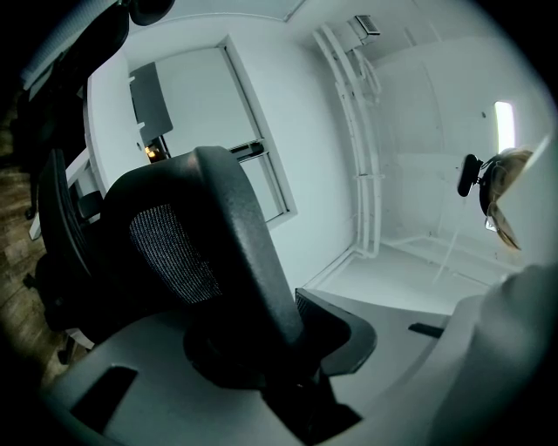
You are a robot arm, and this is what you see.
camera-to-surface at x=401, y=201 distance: 1.71 metres
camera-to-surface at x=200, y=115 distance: 0.86 metres
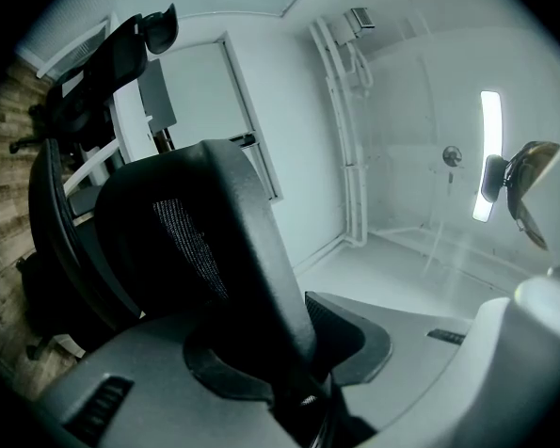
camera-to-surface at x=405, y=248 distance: 2.00 metres
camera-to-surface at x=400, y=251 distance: 1.99 metres
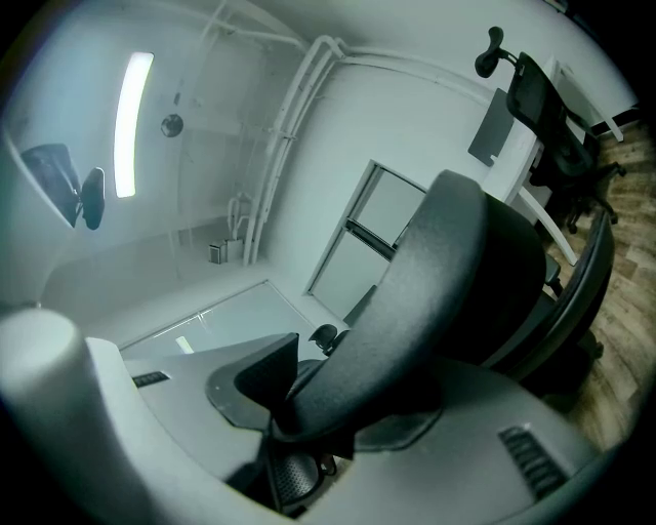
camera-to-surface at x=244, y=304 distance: 2.02 metres
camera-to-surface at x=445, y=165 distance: 1.02 metres
